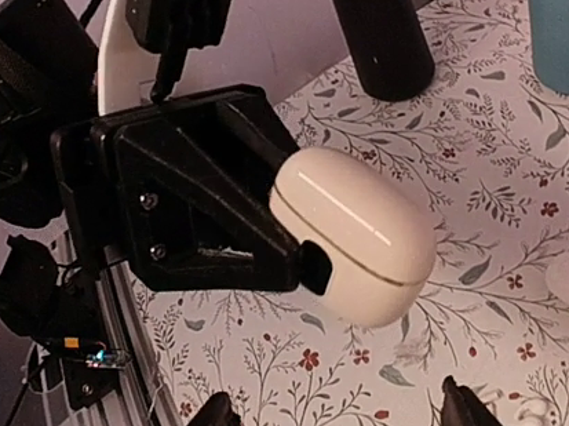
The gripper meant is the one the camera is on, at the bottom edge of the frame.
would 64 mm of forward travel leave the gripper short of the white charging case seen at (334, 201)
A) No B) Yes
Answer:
A)
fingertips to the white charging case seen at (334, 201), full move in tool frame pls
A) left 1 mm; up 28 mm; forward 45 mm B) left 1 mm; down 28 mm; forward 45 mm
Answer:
A)
